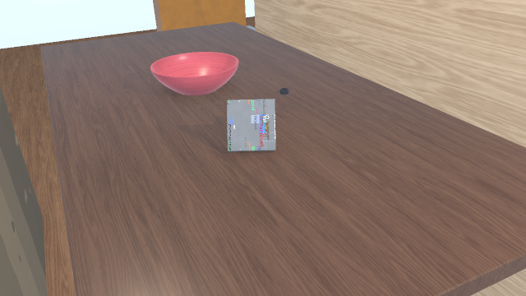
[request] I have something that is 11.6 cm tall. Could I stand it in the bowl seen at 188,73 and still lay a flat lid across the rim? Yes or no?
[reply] No
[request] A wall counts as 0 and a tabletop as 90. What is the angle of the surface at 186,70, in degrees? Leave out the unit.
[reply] 46
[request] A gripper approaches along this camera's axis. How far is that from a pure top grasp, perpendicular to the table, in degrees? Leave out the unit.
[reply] 63
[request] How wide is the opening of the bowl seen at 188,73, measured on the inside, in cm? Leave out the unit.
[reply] 21.0
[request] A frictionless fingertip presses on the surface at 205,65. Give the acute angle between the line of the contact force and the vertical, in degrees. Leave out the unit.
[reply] 49
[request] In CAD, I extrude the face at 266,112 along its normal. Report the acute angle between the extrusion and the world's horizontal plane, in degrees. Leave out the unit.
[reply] 31
